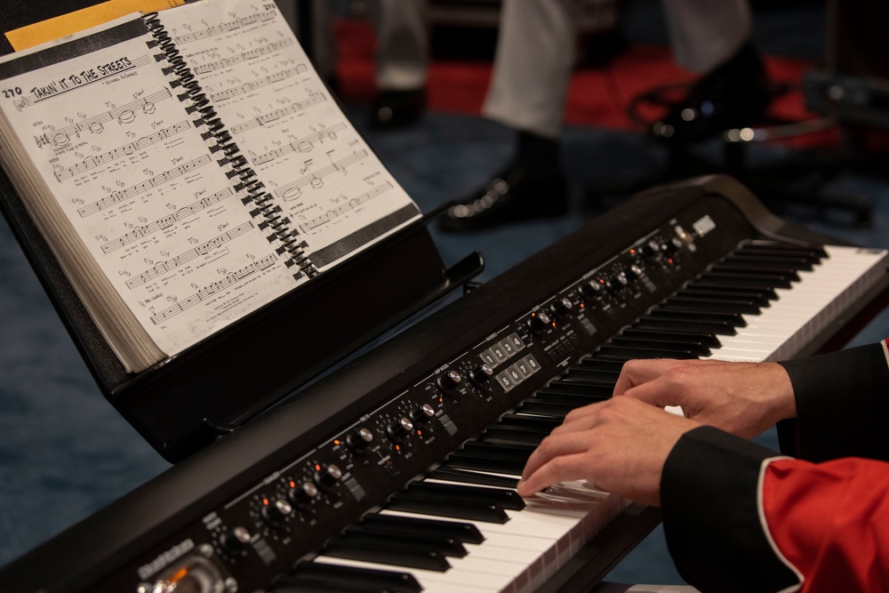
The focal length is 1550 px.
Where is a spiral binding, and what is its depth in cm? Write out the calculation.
Location: (231, 153)
Endpoints: (146, 14), (309, 277)
Span in the image = √((309 − 146)² + (277 − 14)²) = 309 px
Real span ≈ 25.1 cm
Distance = focal length × real span / span in the image = 1550 × 25.1 / 309 = 125.9 cm
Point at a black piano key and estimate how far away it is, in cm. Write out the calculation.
Location: (403, 542)
Endpoints: (338, 537), (465, 548)
Span in the image = √((465 − 338)² + (548 − 537)²) = 127 px
Real span ≈ 9.1 cm
Distance = focal length × real span / span in the image = 1550 × 9.1 / 127 = 111.1 cm
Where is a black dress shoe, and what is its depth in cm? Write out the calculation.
Location: (509, 201)
Endpoints: (438, 220), (565, 186)
Span in the image = √((565 − 438)² + (220 − 186)²) = 131 px
Real span ≈ 23.5 cm
Distance = focal length × real span / span in the image = 1550 × 23.5 / 131 = 278.1 cm
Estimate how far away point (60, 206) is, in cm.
115.6
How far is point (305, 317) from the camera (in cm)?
128.4
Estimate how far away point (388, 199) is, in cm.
134.7
